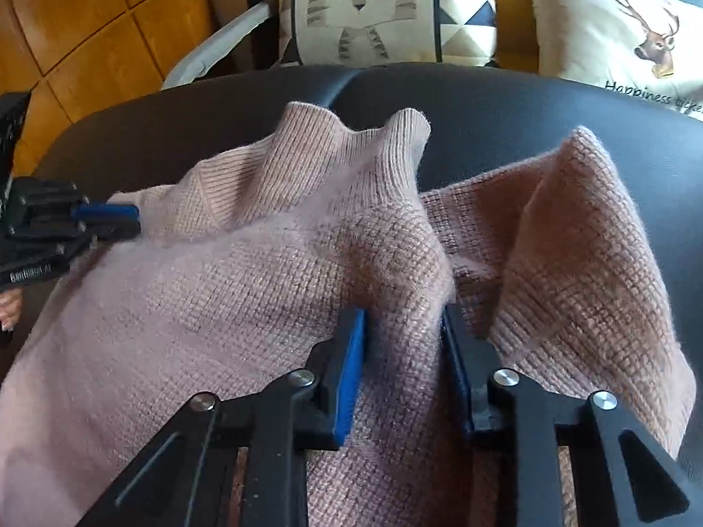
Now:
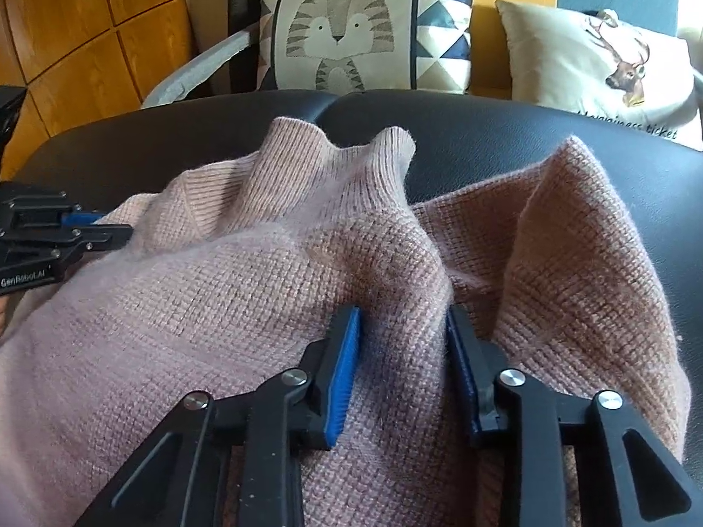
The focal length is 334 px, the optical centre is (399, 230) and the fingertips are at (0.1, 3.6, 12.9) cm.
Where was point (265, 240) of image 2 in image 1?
[276, 236]
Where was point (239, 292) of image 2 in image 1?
[251, 291]
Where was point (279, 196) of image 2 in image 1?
[292, 184]
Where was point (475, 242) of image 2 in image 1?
[488, 230]
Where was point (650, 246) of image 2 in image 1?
[660, 242]
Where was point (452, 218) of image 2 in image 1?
[467, 206]
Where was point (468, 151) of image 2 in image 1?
[490, 128]
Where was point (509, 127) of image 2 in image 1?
[531, 105]
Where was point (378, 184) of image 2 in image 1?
[387, 176]
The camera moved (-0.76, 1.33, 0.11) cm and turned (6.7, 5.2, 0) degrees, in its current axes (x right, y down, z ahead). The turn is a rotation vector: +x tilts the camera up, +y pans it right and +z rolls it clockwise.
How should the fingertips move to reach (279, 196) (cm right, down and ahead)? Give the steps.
Match in image 1: (292, 184)
Lens distortion: small
Corrected for the turn = (292, 184) rotated by (-6.7, -5.2, 0) degrees = (259, 222)
Parallax in y = 222 - 196 = 26 px
Pixels from centre = 222 - 230 = -8 px
Depth = (focal length × move down - pixels from centre × move ahead) / parallax = (334 × 1.33 - (-8) × 0.11) / 26 = (444.22 - (-0.88)) / 26 = 445.1 / 26 = 17.1 cm
Right of the camera ≈ -6.5 cm
Down from the camera ≈ -1.8 cm
From the fingertips = (right, down, depth) - fingertips = (-6.5, -1.8, 17.1) - (0.1, 3.6, 12.9) = (-6.6, -5.4, 4.2) cm
Between the fingers? no
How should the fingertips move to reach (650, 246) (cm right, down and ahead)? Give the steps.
Match in image 1: (660, 242)
Lens distortion: too large to triangulate
Depth ≈ 18.1 cm
Right of the camera ≈ 17.2 cm
Down from the camera ≈ 1.1 cm
From the fingertips = (right, down, depth) - fingertips = (17.2, 1.1, 18.1) - (0.1, 3.6, 12.9) = (17.1, -2.5, 5.2) cm
Between the fingers? no
